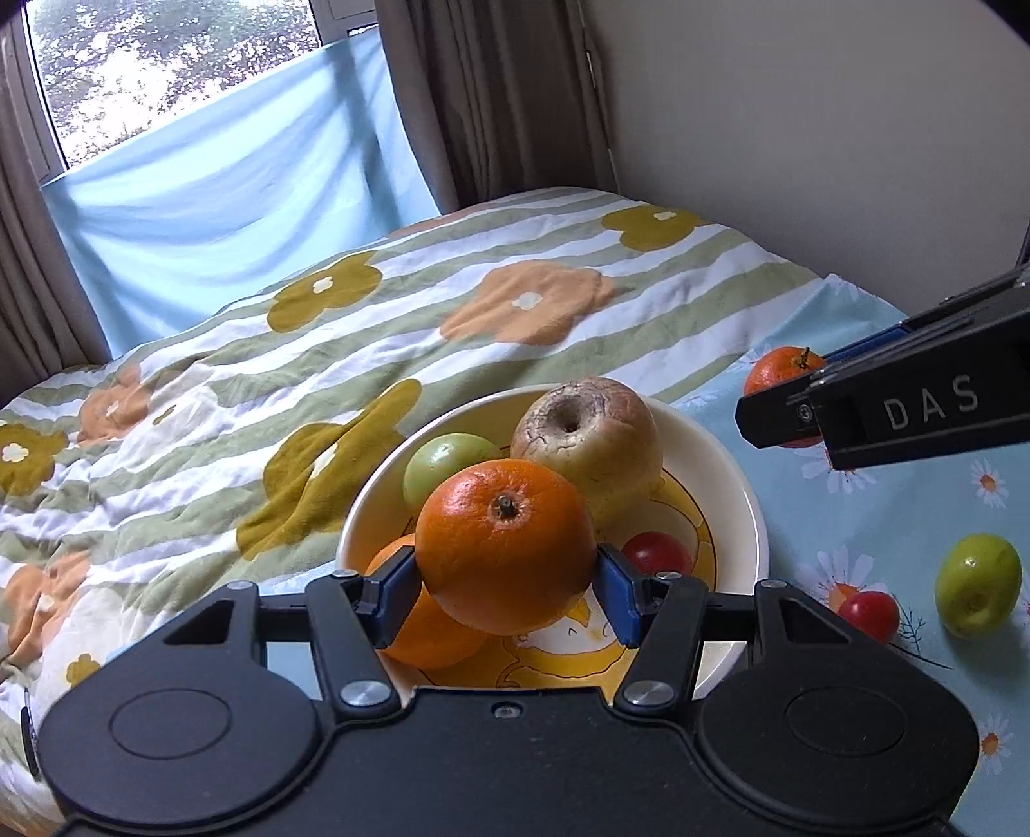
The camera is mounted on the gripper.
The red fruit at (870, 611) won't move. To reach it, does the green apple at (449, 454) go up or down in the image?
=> Down
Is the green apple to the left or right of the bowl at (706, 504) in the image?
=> Left
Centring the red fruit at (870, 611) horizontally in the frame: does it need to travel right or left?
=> Left
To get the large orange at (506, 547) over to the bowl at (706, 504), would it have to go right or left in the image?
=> Right
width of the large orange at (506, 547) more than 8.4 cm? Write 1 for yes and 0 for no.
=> 0
